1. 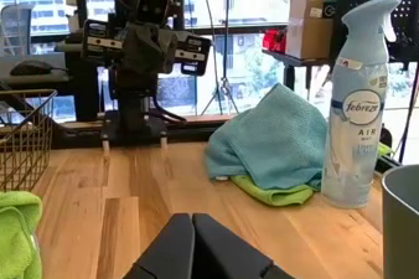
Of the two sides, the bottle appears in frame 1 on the right.
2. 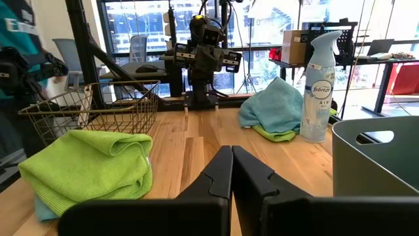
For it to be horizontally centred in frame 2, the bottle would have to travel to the left.
